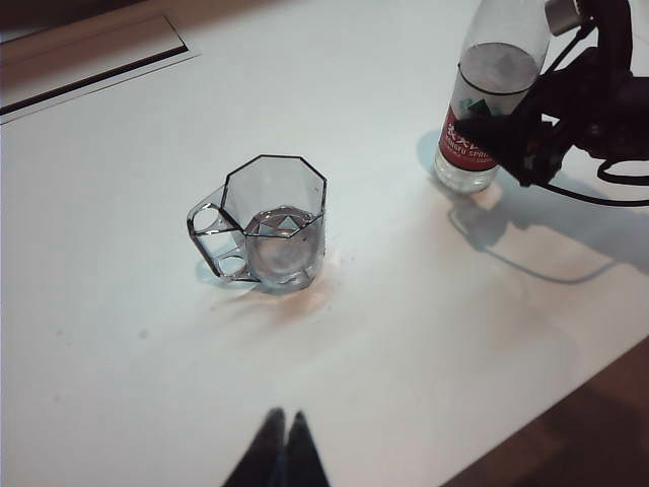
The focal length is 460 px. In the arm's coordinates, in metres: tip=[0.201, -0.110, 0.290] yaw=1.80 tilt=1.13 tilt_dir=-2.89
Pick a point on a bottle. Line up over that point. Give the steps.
Bottle: pixel (465, 155)
Spot straight below the gripper: below the image
Error right in the image ≈ 0.119 m
Error up in the image ≈ 0.295 m
Image right, in the arm's axes = (cos(yaw), sin(yaw)) = (cos(1.80), sin(1.80)) = (-0.227, 0.974)
Image up, in the arm's axes = (-sin(yaw), cos(yaw)) = (-0.974, -0.227)
Move = error right × image right + error up × image up = 0.119 × (-0.227, 0.974) + 0.295 × (-0.974, -0.227) = (-0.314, 0.049) m
Goal = tip + move = (0.201, -0.110) + (-0.314, 0.049) = (-0.113, -0.061) m
Distance to move = √((-0.314)² + 0.049²) = 0.318 m
Lined up before moving (within 0.02 m)? 0.318 ≥ 0.02, so no
